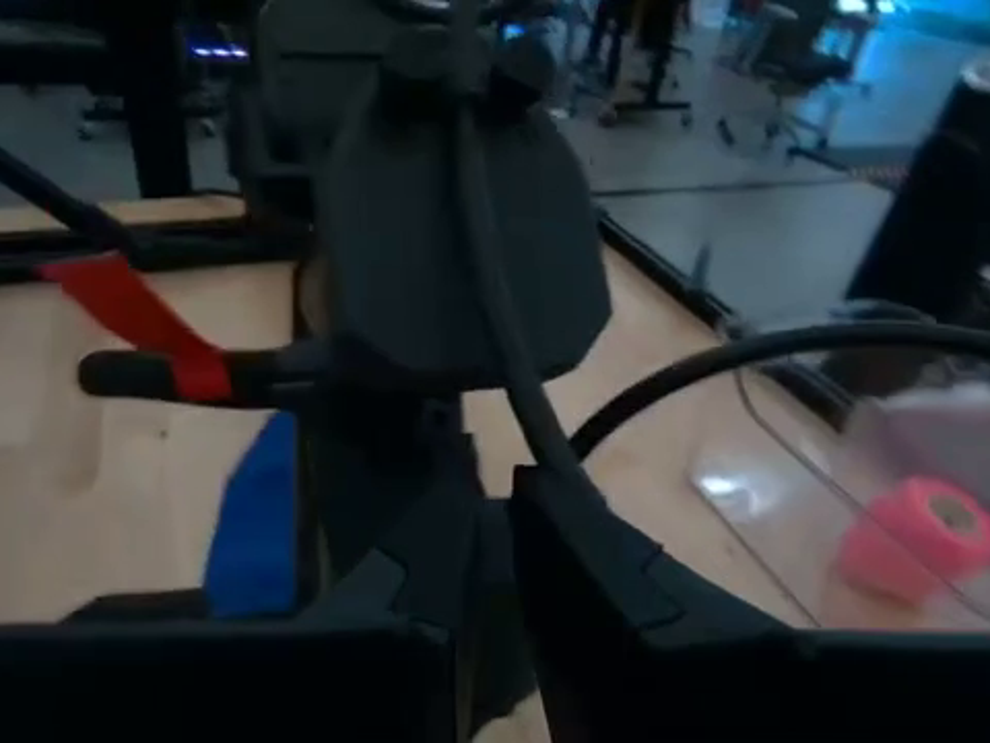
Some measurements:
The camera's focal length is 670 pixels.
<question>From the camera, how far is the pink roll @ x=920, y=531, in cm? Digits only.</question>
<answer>34.9</answer>
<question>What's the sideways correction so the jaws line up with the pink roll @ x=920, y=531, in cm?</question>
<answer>right 24.8</answer>
